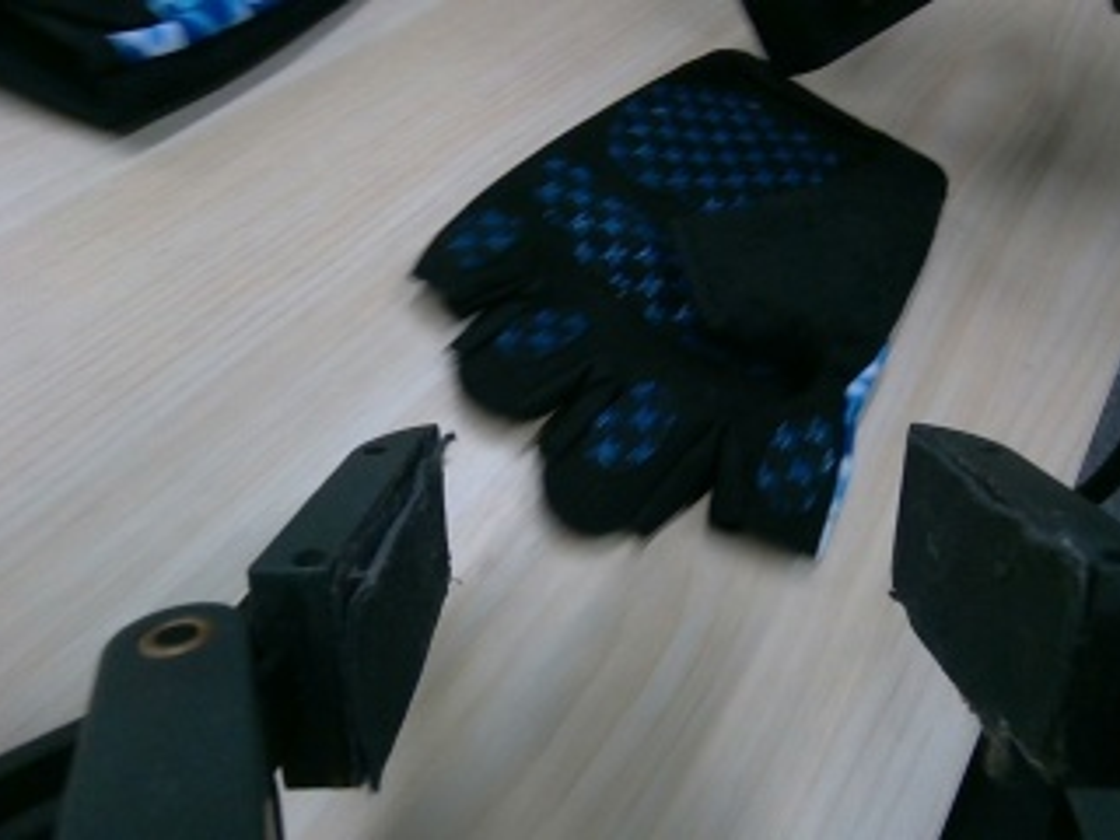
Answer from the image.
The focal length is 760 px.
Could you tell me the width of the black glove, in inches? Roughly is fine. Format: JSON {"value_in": 4}
